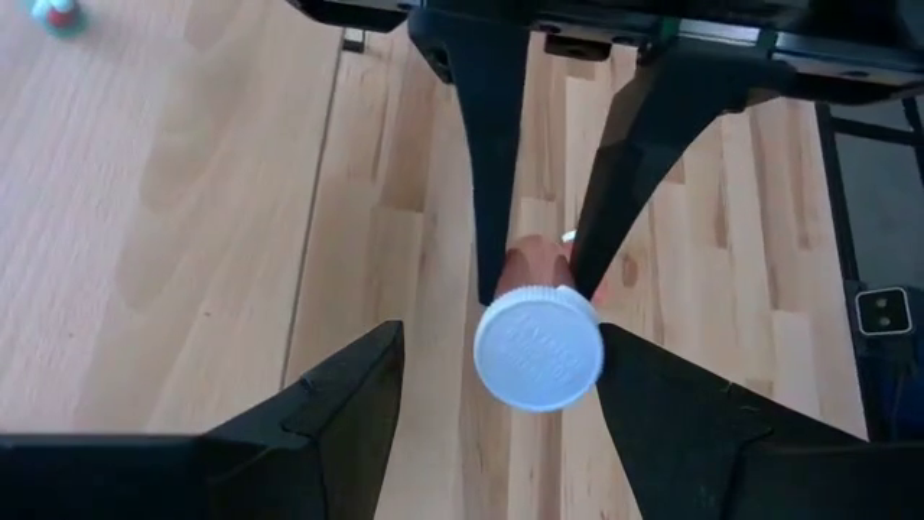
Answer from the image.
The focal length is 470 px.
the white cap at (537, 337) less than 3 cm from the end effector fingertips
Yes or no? Yes
